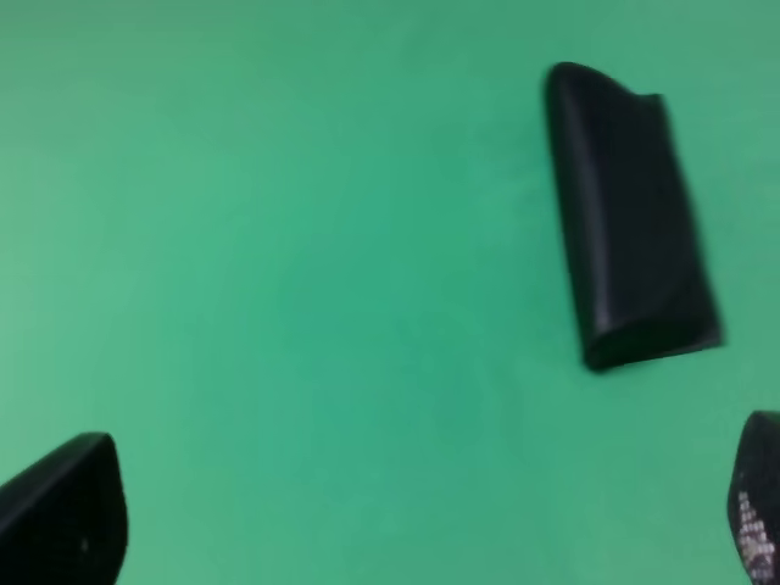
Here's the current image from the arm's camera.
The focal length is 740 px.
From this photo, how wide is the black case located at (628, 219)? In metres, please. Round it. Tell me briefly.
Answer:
The physical width of the black case located at (628, 219) comes out to 0.06 metres.
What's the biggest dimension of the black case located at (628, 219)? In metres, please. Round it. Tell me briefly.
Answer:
The actual length of the black case located at (628, 219) is close to 0.15 metres.
